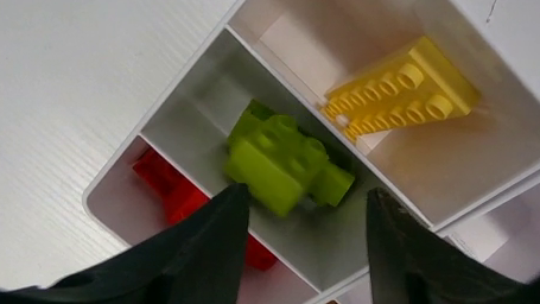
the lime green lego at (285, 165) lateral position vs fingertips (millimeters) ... 10 to the left
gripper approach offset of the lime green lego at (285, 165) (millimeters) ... 33
